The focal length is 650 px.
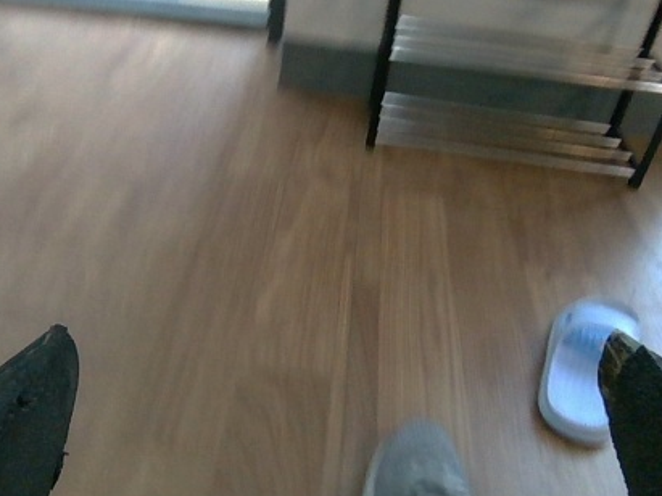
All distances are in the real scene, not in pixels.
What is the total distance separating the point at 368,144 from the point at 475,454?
0.583 m

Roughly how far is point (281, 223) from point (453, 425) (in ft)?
1.206

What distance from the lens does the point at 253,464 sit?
622mm

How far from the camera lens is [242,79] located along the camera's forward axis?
1247 millimetres

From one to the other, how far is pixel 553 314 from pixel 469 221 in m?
0.194

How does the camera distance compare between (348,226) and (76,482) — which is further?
(348,226)

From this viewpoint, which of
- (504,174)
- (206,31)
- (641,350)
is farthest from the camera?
(206,31)

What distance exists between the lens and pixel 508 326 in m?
0.808

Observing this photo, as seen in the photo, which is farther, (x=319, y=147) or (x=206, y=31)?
(x=206, y=31)

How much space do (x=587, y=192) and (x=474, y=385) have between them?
48.1cm

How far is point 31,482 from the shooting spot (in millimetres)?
84

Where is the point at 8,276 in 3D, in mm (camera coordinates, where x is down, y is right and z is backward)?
(35, -395, -759)

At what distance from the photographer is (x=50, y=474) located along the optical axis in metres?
0.090

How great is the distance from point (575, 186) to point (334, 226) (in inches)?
16.94

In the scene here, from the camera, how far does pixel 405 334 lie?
30.52 inches

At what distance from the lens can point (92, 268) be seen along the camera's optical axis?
787mm

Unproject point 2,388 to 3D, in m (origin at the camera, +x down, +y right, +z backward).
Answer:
(0.018, -0.042, -0.079)

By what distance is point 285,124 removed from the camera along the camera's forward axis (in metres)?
1.126

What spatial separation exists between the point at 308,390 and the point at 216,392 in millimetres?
98

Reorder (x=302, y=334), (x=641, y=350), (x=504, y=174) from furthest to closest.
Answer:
1. (x=504, y=174)
2. (x=302, y=334)
3. (x=641, y=350)

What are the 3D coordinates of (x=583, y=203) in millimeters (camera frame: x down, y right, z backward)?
(-70, 393, -1035)

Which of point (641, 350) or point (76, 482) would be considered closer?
point (641, 350)

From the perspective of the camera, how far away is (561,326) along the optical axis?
2.599ft
